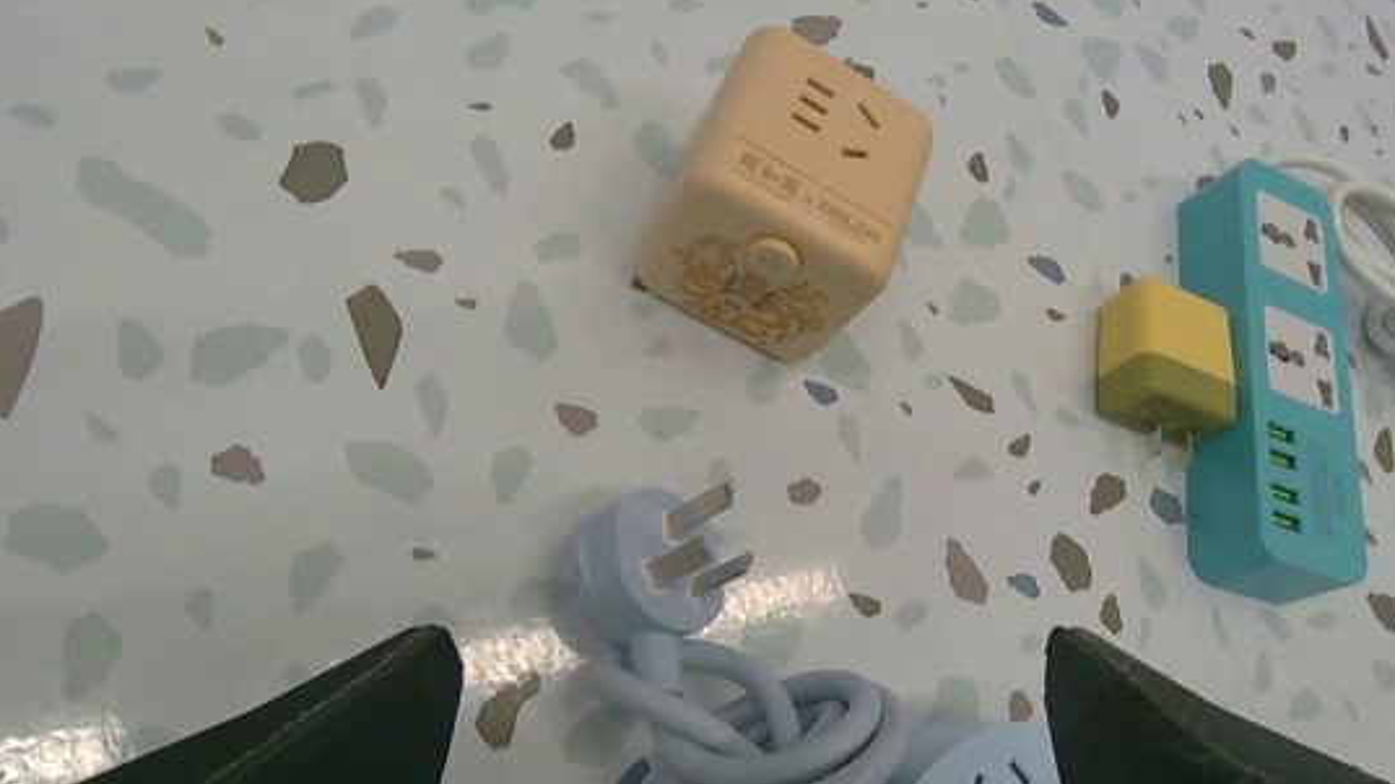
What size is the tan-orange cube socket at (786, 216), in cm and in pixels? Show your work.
True span ≈ 7.5 cm
Opposite edges: (729, 331), (858, 73)
Span in the image = √((858 - 729)² + (331 - 73)²) = 288 px
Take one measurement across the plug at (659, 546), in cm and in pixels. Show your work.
True span ≈ 3.6 cm
Opposite edges: (651, 490), (674, 634)
Span in the image = √((674 - 651)² + (634 - 490)²) = 146 px
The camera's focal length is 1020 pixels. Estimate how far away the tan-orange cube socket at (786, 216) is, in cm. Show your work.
Distance from the camera = focal length × true span / span in the image = 1020 × 7.5 / 288 = 26.6 cm
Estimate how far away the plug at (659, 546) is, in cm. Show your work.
Distance from the camera = focal length × true span / span in the image = 1020 × 3.6 / 146 = 25.2 cm
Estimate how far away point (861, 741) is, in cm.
21.9
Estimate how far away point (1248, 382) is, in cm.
33.7
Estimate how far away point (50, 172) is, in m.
0.226
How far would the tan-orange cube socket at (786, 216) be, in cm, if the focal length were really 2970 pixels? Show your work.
Distance from the camera = focal length × true span / span in the image = 2970 × 7.5 / 288 = 77.3 cm
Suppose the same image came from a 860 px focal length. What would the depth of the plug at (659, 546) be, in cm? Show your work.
Distance from the camera = focal length × true span / span in the image = 860 × 3.6 / 146 = 21.2 cm
